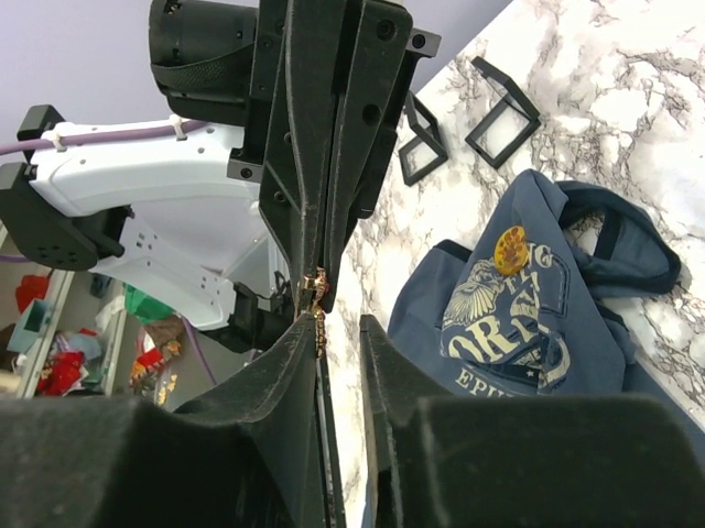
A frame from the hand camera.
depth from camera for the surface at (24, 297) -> About 221.7 cm.
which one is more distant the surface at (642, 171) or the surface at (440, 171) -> The surface at (440, 171).
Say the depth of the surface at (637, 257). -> About 35.6 cm.
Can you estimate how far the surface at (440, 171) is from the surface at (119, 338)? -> About 213.1 cm.
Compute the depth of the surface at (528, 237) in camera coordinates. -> About 35.5 cm.
